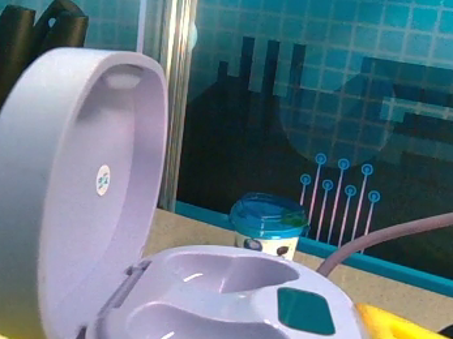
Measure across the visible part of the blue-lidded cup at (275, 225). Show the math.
Actual size ≈ 8.5 cm
Edge pixels: (230, 215), (302, 232)
Size in the image = √((302 - 230)² + (232 - 215)²) = 74 px
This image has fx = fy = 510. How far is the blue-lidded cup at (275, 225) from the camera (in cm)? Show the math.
Distance = focal length · actual size / size in the image = 510 · 8.5 / 74 = 58.6 cm
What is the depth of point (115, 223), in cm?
9.5
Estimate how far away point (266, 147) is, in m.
0.842
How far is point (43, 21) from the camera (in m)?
0.374
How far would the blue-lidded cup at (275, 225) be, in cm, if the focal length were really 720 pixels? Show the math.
Distance = focal length · actual size / size in the image = 720 · 8.5 / 74 = 82.7 cm
